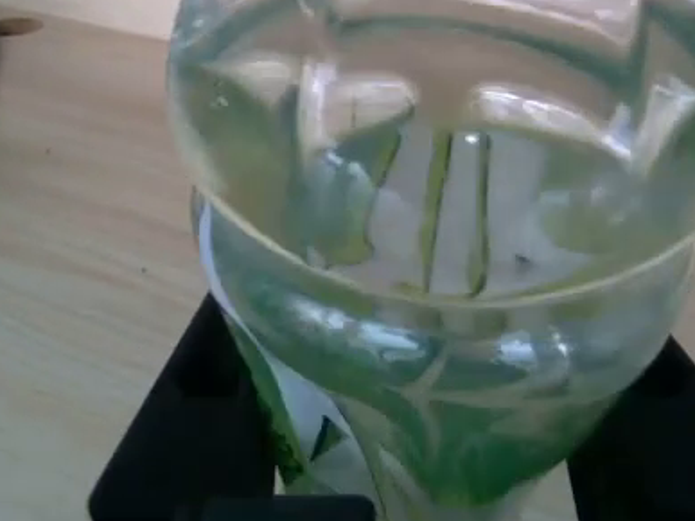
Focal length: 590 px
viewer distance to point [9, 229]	31.0 centimeters
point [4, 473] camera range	20.9 centimeters
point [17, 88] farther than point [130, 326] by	17.5 centimeters
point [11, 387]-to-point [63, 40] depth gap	27.9 centimeters
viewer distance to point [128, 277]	28.5 centimeters
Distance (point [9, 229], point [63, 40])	27.9 centimeters
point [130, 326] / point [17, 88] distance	27.6 centimeters
